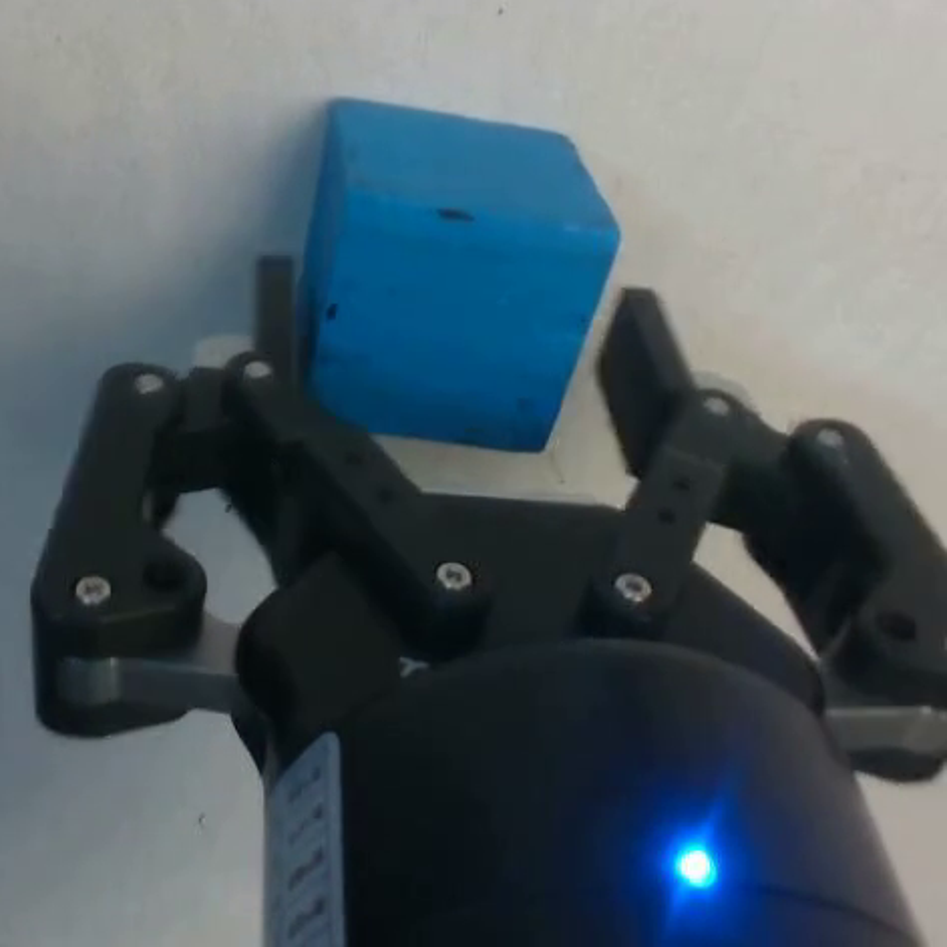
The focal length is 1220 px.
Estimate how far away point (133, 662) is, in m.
0.151
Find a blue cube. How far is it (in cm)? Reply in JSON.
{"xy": [461, 238], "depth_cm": 21.6}
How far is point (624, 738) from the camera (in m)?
0.113
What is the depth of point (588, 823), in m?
0.105
